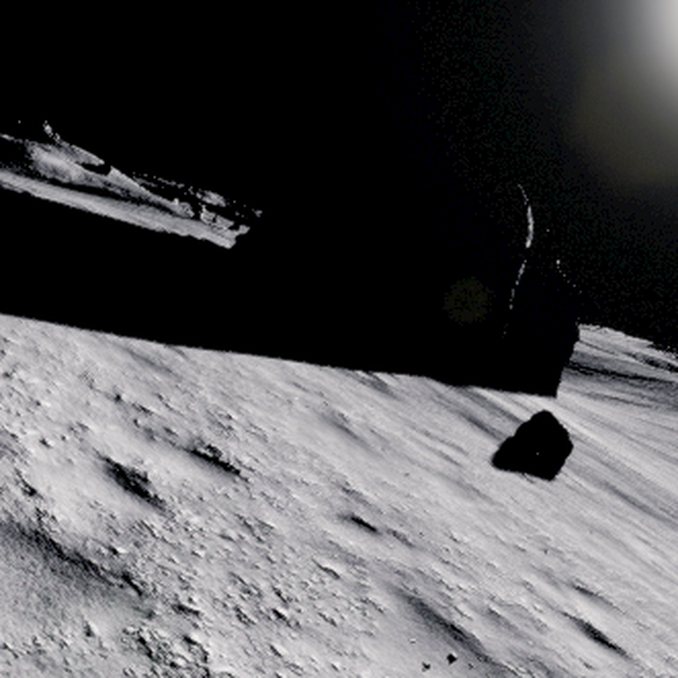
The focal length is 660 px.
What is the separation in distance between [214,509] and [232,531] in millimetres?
283

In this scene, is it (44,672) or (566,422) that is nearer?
(44,672)

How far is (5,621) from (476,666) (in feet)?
9.27

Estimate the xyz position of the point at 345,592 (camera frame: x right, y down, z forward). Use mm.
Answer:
(54, 1728, 4315)

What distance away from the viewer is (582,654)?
5016 millimetres

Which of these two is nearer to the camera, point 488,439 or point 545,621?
point 545,621

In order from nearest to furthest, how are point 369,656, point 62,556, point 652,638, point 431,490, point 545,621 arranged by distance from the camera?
point 62,556 < point 369,656 < point 545,621 < point 652,638 < point 431,490

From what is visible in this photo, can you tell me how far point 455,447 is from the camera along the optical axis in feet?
34.2

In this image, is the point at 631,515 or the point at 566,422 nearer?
the point at 631,515

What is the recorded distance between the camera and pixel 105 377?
6.23 meters

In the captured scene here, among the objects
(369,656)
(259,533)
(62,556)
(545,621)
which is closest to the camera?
(62,556)

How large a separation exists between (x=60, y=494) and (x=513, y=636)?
3369 millimetres

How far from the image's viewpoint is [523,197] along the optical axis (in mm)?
21954

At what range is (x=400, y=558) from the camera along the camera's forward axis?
5.28 m

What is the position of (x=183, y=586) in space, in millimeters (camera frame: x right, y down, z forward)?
(-841, 1377, 3591)

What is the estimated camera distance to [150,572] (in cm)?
358

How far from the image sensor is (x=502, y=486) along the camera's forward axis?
9.30m

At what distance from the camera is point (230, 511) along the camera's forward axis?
4.76 meters

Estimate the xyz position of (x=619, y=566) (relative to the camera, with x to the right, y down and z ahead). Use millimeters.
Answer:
(3644, 2965, 8026)

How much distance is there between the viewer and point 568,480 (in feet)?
41.2

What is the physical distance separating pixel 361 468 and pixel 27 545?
4.24m

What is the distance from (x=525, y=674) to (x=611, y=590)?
3222 mm

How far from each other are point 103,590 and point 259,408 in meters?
4.35
